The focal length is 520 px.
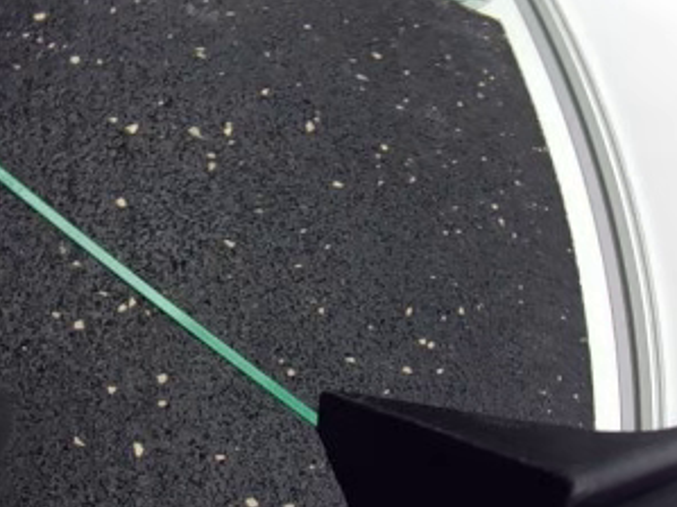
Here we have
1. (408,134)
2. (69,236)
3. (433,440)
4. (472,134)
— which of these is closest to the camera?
(433,440)

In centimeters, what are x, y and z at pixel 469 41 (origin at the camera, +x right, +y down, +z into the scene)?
(12.3, -17.5, 40.8)

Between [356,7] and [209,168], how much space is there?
0.184 m

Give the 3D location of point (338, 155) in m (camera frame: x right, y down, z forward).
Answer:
(0.001, -0.055, 0.291)

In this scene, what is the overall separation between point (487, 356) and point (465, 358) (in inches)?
0.86

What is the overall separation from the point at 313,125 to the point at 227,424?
0.168m

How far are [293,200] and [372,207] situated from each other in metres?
0.051

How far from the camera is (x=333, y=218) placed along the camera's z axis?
0.276 m

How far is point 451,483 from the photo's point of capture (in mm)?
66

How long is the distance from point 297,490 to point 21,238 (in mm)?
172

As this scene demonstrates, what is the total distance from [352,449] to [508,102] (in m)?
0.383

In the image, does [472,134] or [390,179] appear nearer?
[390,179]

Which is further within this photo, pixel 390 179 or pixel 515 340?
pixel 515 340

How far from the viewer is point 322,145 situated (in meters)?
0.286

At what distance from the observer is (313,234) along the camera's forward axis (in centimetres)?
26.7

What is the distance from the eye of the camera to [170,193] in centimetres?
23.1

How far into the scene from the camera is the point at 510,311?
338 millimetres

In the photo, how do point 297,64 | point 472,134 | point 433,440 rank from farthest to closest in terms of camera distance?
point 472,134, point 297,64, point 433,440

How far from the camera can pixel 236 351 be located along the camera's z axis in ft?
0.749

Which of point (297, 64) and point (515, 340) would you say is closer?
point (297, 64)

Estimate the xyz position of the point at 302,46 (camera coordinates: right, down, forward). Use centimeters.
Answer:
(-1.6, -12.7, 30.2)

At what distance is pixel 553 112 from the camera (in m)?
0.476

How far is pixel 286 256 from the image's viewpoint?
0.255 meters
